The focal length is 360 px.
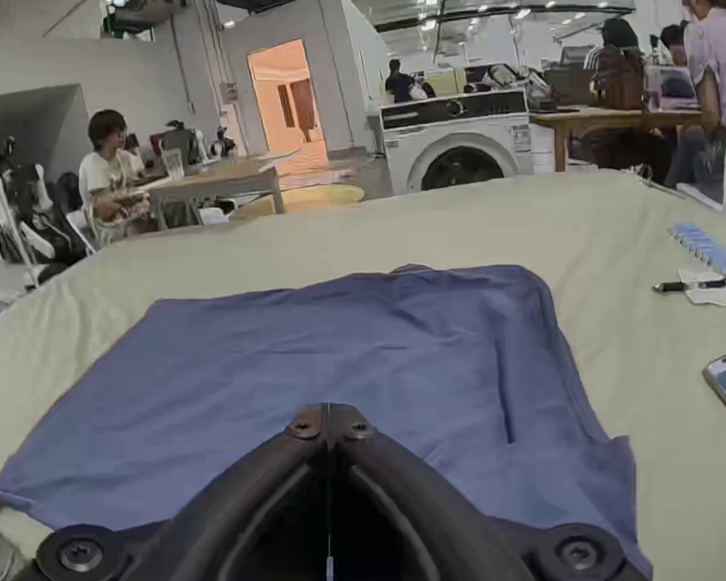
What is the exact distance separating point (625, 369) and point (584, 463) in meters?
0.135

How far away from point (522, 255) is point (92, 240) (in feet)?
7.348

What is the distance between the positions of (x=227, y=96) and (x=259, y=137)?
963mm

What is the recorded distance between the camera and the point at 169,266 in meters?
0.853

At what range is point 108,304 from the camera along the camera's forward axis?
2.225 ft

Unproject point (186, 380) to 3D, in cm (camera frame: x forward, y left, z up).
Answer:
(41.8, 22.4, -12.1)

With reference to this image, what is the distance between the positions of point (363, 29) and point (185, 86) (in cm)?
355.7

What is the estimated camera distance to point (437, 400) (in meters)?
0.335

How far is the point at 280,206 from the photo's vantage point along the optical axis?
149.6 cm

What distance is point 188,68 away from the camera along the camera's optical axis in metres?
4.848

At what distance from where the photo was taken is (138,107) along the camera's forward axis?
168.46 inches

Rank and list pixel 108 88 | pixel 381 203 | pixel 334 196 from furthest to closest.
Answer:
pixel 108 88
pixel 334 196
pixel 381 203

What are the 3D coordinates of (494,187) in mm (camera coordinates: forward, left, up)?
(991, -393, 293)

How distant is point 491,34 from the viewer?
617.0 centimetres

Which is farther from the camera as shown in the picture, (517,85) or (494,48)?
(494,48)

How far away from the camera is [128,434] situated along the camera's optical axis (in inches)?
13.21

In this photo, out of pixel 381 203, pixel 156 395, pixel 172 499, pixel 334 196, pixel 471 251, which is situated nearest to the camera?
pixel 172 499

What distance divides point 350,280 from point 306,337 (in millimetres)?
115

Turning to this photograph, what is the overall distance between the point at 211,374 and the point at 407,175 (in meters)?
1.169

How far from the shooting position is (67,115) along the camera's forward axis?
3.499m

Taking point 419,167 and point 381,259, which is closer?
point 381,259

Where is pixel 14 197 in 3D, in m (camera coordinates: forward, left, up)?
(1.935, 2.867, 0.682)

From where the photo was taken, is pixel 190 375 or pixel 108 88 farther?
pixel 108 88
